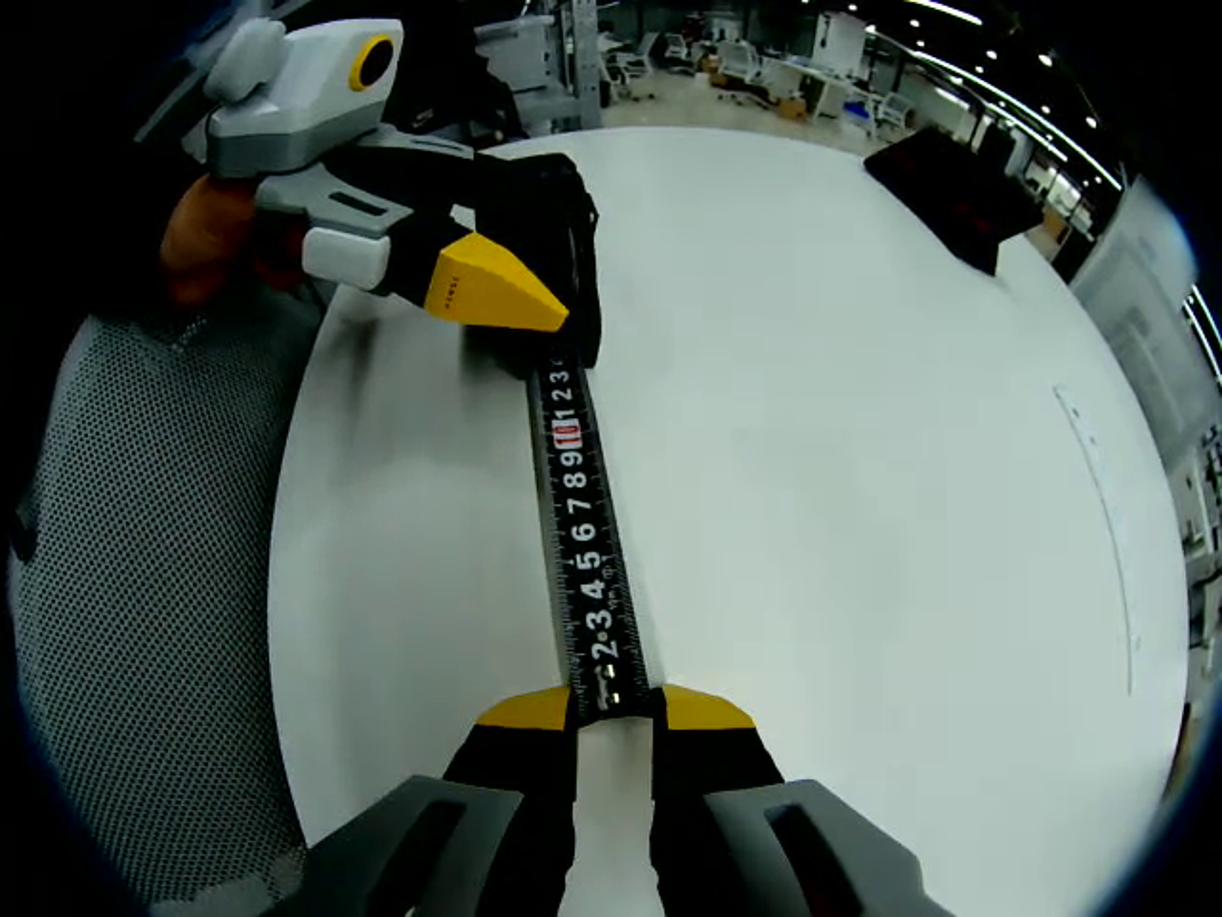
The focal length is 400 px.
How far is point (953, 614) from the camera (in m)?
0.127
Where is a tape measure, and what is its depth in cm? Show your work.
Pixel: (592, 597)
Edges: (545, 545), (616, 530)
Size in the image = √((616 - 545)² + (545 - 530)²) = 73 px
Actual size ≈ 2.3 cm
Distance from the camera = focal length · actual size / size in the image = 400 · 2.3 / 73 = 12.6 cm
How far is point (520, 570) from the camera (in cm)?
14.2
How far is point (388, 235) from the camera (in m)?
0.102
